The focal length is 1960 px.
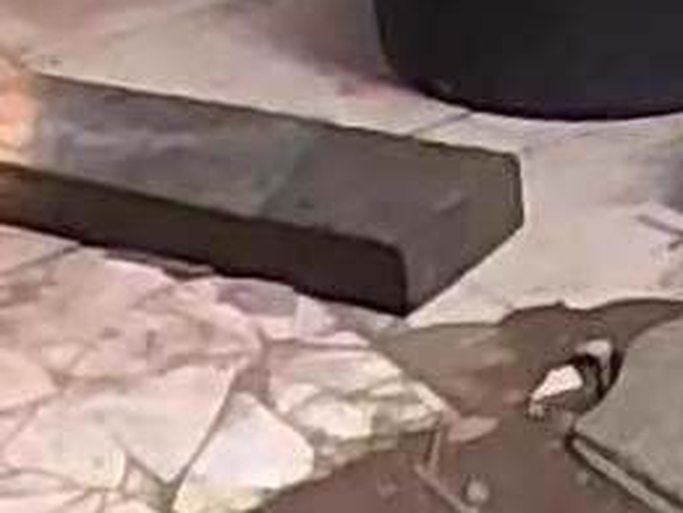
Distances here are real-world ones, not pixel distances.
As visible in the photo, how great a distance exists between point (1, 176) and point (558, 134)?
45.6 centimetres

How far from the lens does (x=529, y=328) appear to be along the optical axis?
1397mm

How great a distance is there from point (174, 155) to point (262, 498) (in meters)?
0.39

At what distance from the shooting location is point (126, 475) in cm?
130.1

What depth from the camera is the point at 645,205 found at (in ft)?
4.94

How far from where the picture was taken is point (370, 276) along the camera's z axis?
4.733 feet

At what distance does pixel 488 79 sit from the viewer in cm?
173.7

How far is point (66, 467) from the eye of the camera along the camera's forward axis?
132.1 cm

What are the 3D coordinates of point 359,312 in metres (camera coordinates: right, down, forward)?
(0.014, 0.041, 1.421)

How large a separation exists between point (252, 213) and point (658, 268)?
306mm

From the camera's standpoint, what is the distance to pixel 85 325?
1463 mm

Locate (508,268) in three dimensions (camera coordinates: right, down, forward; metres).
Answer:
(0.123, 0.009, 1.440)

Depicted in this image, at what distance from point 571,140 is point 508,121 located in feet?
0.18

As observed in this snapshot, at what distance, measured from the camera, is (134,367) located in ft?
4.67

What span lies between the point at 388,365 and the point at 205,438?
5.44 inches

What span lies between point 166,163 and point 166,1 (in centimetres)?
54.6

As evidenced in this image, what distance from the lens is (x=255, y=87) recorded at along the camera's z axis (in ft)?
6.07

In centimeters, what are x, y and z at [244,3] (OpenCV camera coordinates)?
(-10.0, -26.2, 204.8)
